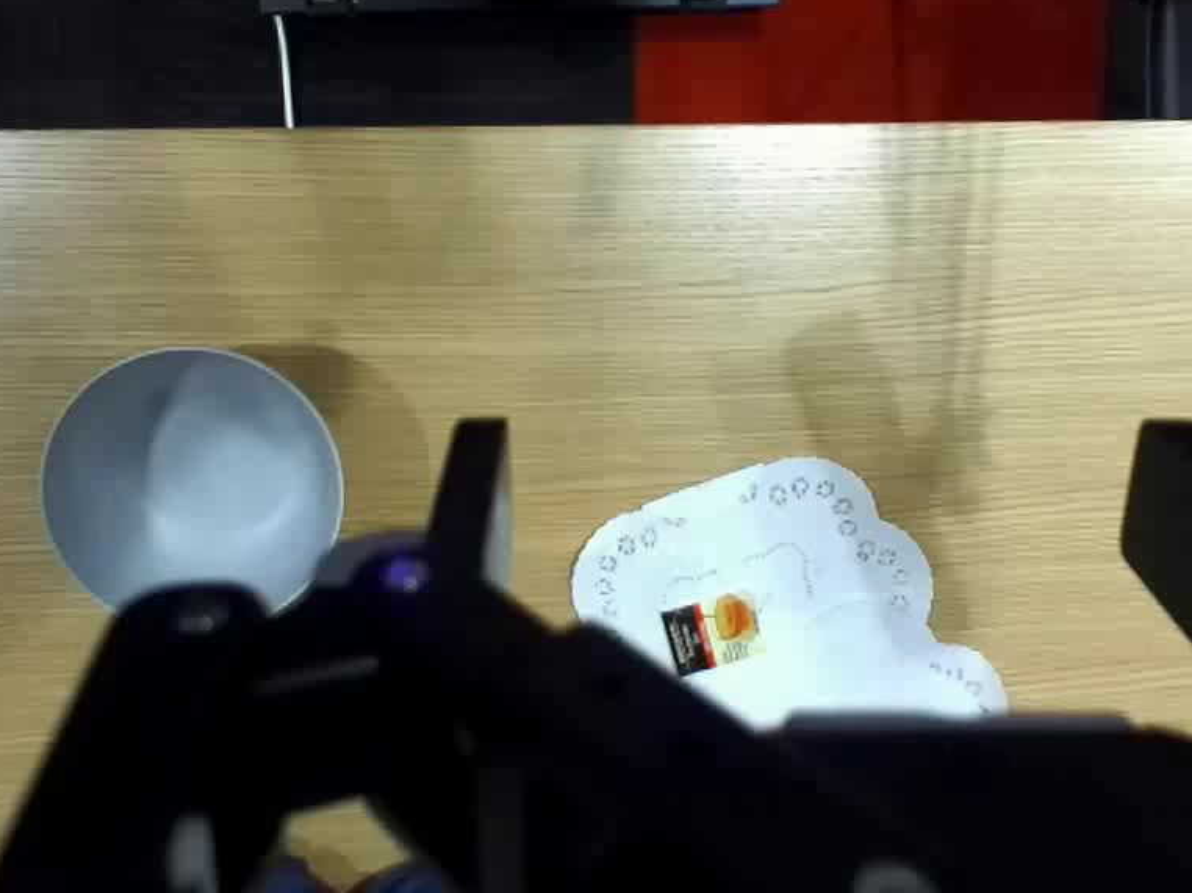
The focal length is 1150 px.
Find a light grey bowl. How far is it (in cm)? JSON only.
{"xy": [191, 460], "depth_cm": 71.2}
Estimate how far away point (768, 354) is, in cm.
75.1
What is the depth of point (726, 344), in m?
0.747
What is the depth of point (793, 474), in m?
0.763
